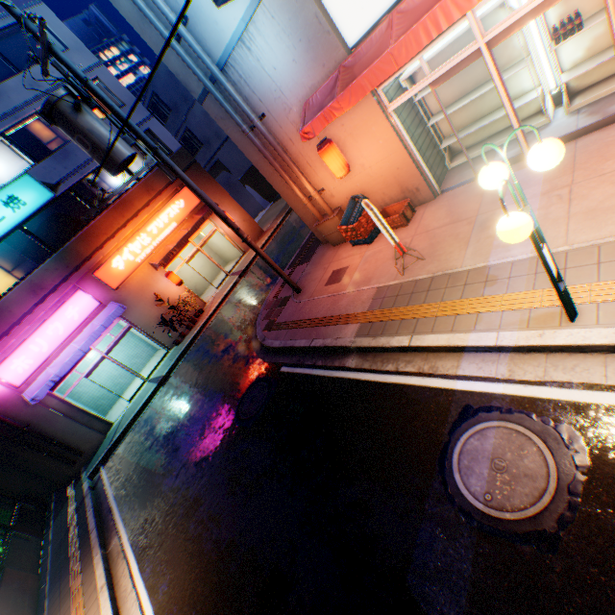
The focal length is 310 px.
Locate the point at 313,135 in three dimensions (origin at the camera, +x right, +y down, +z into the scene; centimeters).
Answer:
(14, -391, 700)

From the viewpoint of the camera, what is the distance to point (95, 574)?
728cm

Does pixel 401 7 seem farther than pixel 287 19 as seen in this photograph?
No

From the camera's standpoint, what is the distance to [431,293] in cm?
576

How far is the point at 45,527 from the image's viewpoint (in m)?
11.7

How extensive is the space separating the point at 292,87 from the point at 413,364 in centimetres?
693

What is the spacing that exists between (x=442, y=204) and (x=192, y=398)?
9.91 m

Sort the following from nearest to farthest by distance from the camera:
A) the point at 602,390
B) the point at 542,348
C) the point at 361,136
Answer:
the point at 602,390, the point at 542,348, the point at 361,136

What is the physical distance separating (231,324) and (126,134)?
7.82m

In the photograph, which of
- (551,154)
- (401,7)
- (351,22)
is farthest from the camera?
(351,22)

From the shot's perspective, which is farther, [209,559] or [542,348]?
[209,559]

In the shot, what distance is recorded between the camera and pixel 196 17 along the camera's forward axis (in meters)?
7.09

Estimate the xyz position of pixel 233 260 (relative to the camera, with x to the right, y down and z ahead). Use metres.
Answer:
(-5.23, -3.27, 21.58)

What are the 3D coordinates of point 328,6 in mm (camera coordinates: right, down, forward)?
(405, -5901, 6023)

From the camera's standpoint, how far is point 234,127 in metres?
9.03

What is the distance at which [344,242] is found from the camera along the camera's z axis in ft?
33.3

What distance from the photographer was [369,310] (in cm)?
673

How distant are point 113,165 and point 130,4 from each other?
4.32 metres

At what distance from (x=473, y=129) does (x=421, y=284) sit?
4.63 m

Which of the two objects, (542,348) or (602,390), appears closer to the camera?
(602,390)

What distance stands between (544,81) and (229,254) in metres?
18.1

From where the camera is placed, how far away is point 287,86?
24.3 feet

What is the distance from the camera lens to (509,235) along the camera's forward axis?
277 cm
